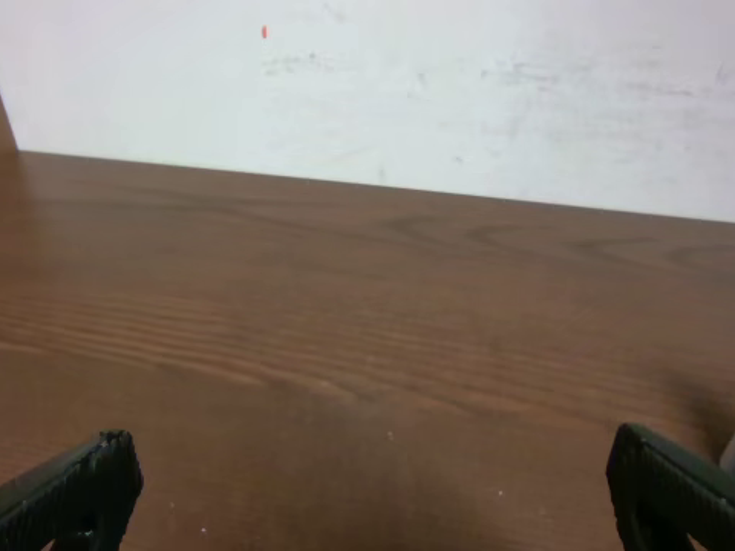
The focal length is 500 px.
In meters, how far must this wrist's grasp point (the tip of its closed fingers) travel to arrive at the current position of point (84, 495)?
0.046

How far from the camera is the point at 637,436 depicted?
0.284 feet

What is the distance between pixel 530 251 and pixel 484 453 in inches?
10.44

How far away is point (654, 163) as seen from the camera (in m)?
0.555

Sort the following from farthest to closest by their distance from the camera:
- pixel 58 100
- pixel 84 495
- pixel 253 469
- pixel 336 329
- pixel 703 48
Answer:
1. pixel 58 100
2. pixel 703 48
3. pixel 336 329
4. pixel 253 469
5. pixel 84 495

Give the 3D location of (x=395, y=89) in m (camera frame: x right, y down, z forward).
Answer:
(0.031, -0.203, 0.542)

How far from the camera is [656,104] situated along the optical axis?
523 millimetres

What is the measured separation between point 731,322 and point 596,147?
9.04 inches

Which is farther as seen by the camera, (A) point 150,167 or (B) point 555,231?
(A) point 150,167

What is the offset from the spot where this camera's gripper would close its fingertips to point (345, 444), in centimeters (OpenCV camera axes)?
(-1.1, 6.8, 20.3)

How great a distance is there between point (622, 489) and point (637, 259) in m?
0.483

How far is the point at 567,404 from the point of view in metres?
0.334

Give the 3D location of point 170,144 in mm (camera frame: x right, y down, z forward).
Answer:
(-244, -162, 610)

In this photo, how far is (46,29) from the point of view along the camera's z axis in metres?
0.552

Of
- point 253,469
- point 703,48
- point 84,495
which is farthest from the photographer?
point 703,48

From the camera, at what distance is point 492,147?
1.854ft

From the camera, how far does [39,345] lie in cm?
35.4

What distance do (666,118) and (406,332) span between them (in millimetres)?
385

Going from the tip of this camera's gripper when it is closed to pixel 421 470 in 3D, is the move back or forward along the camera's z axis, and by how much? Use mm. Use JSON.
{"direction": "forward", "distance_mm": 191}

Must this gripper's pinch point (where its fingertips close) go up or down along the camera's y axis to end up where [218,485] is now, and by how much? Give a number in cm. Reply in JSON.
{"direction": "down", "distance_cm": 8.2}

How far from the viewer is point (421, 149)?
57.5 cm

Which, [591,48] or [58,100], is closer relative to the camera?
[591,48]

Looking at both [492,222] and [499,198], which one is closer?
[492,222]

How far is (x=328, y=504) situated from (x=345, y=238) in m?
0.297

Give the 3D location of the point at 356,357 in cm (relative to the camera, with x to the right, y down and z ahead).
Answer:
(-0.9, 6.0, 36.3)

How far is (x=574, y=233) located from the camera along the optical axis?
55.1cm

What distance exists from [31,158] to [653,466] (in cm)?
79.1
